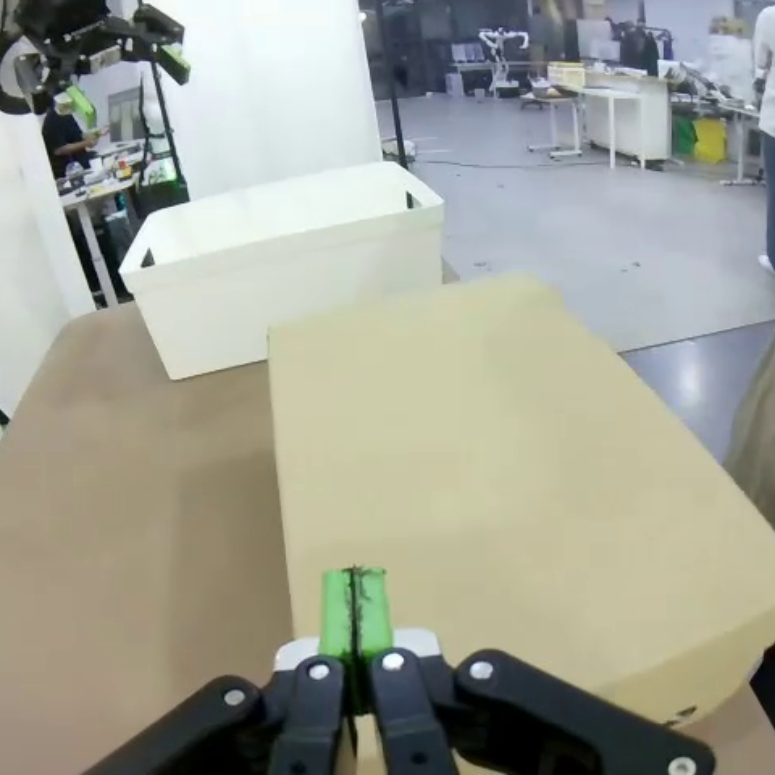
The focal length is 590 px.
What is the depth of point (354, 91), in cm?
251.8
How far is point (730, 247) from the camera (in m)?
2.998
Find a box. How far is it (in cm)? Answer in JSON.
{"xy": [222, 267], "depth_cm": 58.1}
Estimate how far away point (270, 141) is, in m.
2.508
